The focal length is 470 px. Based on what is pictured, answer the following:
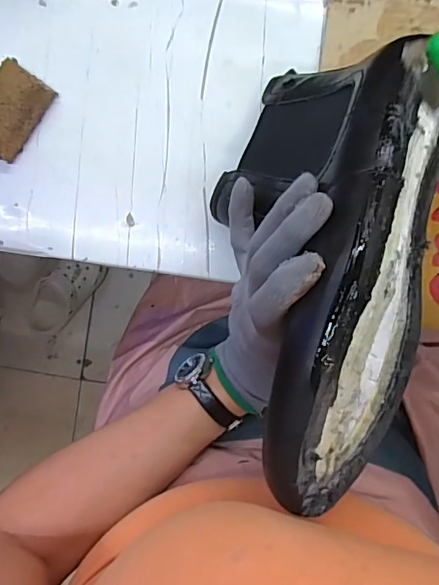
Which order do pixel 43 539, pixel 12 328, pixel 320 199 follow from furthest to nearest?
1. pixel 12 328
2. pixel 43 539
3. pixel 320 199

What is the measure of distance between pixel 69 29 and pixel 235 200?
219mm

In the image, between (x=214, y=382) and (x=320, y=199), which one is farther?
(x=214, y=382)

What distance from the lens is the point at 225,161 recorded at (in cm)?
37.9

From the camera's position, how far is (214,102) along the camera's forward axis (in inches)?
14.70

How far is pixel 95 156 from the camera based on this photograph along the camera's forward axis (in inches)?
14.87

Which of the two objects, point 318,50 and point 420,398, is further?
point 420,398

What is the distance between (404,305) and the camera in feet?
0.81

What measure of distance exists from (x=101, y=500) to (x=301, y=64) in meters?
0.35

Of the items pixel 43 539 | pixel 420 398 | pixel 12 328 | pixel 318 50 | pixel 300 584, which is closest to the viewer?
pixel 300 584

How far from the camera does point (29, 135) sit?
1.216 ft

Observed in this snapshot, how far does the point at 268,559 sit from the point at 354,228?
0.14m

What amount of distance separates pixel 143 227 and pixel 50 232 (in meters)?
0.08

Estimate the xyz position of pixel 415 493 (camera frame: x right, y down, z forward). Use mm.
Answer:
(140, 143, 364)

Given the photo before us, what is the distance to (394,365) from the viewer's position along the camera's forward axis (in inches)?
9.88

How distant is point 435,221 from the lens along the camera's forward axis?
374 mm

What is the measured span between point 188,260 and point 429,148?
0.19 meters

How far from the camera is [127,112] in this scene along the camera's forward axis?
0.38 meters

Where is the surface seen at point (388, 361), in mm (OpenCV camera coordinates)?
(83, 33, 246)

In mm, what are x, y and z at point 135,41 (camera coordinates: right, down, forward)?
(-69, -207, 370)

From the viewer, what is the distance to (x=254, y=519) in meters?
0.21

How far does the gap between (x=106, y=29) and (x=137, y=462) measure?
335 mm

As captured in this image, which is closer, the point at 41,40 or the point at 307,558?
the point at 307,558
